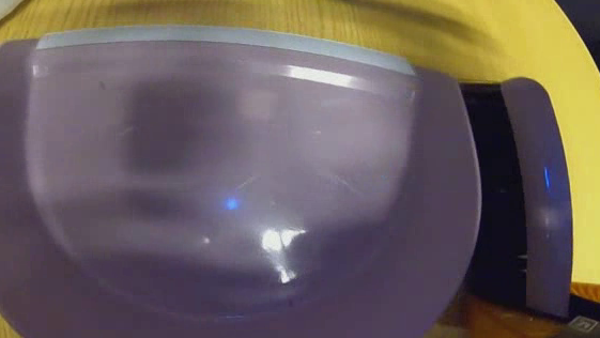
Using depth, how far is pixel (250,199) from pixel (409,179)? Report lengths in inches. No need to be exact. Answer: About 3 inches.
How far do you reckon the spot at (218,204) is from pixel (400,123)? Report lengths in inches. No need to be exact. Answer: About 4 inches.
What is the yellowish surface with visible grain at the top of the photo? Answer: It is a light wooden tabletop.
How much is the distance from pixel (46,200) to pixel (288,210)? Report lengths in inches. No need to be exact. Answer: About 4 inches.
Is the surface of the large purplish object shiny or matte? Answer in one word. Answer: Shiny
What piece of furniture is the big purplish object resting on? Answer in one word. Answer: Table
